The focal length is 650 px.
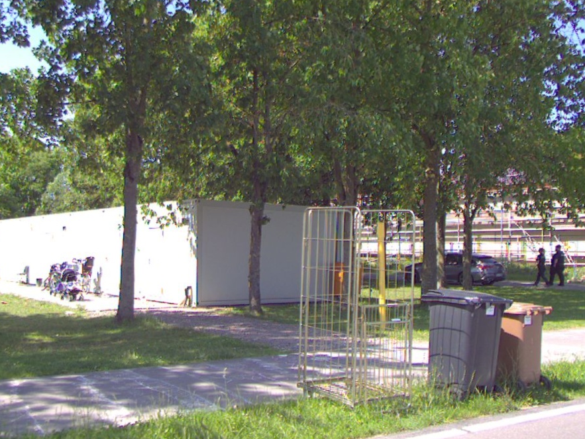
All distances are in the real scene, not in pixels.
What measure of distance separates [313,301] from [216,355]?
10940 millimetres

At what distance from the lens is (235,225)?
19057 millimetres

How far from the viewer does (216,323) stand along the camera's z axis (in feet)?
38.5

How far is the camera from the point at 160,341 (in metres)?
9.68

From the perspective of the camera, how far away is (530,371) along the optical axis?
710 centimetres

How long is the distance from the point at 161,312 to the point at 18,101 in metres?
5.48

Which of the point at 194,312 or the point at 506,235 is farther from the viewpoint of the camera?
the point at 506,235

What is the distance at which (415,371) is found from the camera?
7.88 meters

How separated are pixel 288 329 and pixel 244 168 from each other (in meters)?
5.15

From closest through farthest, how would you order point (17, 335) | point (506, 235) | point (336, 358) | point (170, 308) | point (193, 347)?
point (336, 358) → point (193, 347) → point (17, 335) → point (170, 308) → point (506, 235)

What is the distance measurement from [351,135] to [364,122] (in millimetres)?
1798

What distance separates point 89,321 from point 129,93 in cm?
461

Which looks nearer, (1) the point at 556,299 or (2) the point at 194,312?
(2) the point at 194,312

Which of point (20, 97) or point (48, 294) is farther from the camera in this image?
point (48, 294)

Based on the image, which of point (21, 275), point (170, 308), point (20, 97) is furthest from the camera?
point (21, 275)

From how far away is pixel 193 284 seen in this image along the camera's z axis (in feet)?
59.0

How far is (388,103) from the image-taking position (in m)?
15.7

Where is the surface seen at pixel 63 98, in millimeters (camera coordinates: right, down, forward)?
(-5156, -2621, 14146)

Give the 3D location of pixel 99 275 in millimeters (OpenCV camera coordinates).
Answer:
(-6849, 1914, 22383)

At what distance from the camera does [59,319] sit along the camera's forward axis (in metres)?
13.5

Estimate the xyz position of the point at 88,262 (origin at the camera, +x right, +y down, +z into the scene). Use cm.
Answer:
(-734, 149, 2258)

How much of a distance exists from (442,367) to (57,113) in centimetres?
947

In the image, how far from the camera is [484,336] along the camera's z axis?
21.5 feet
